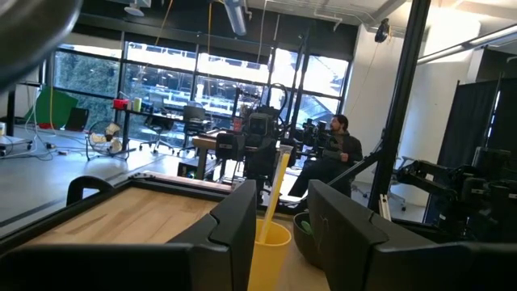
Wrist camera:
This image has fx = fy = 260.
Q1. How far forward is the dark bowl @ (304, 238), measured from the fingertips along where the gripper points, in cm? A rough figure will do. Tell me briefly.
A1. 31 cm or so.

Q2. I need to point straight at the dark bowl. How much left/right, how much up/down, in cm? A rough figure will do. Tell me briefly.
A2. Shift it 7 cm right and 27 cm down.

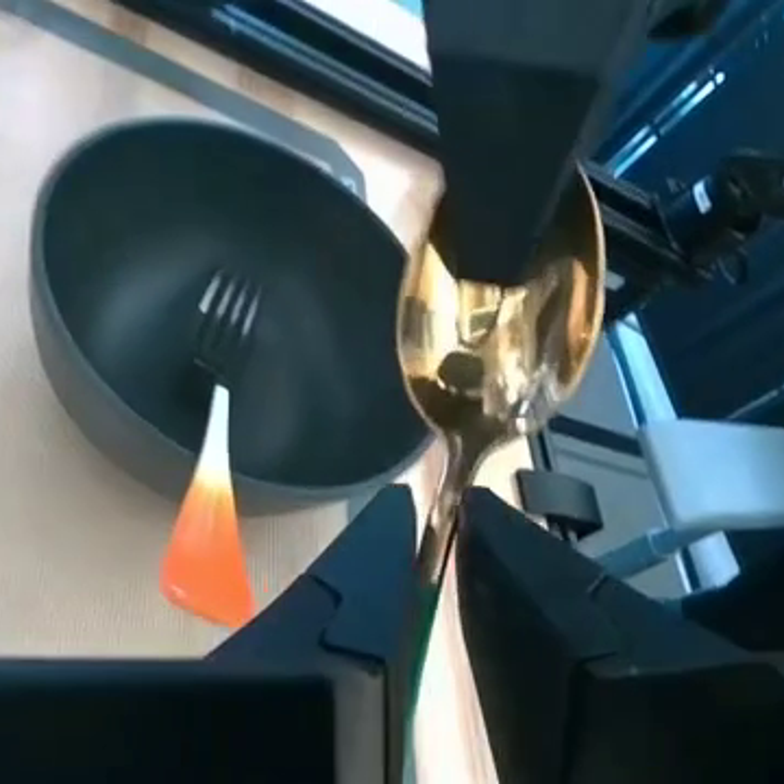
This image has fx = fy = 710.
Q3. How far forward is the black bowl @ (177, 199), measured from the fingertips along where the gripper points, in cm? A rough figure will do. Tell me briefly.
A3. 19 cm or so.

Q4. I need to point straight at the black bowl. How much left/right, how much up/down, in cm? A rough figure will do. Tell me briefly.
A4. Shift it 9 cm left and 3 cm up.

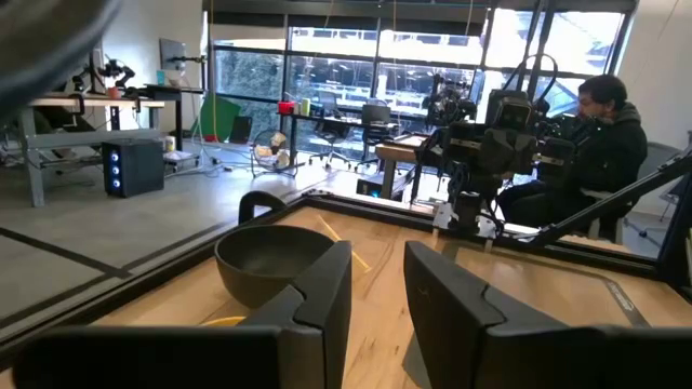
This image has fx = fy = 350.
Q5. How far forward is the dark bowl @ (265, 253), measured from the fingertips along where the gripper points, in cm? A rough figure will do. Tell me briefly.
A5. 35 cm or so.

